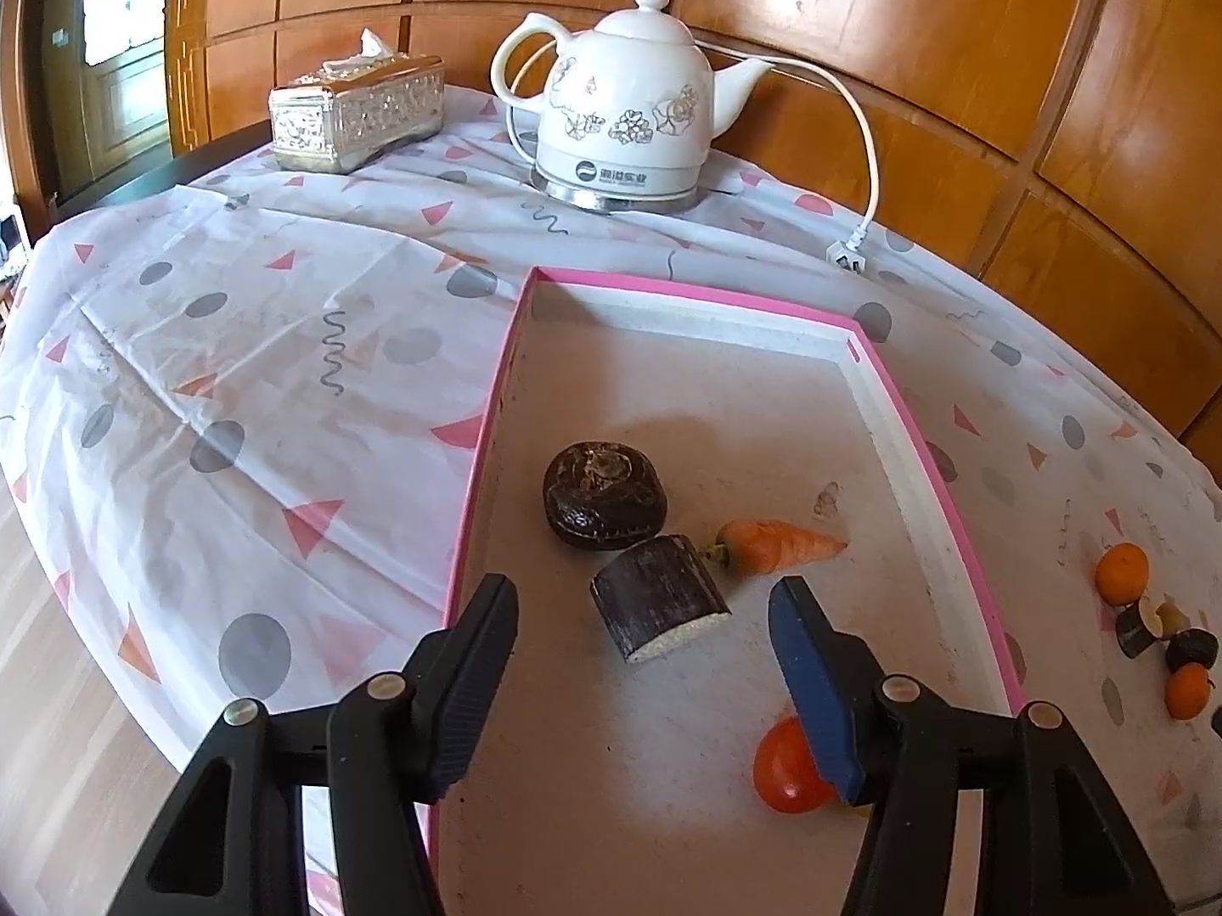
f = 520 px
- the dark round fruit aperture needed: 4.1 cm.
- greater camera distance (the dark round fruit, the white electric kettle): The white electric kettle.
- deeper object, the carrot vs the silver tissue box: The silver tissue box.
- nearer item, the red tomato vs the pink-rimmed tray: The red tomato.
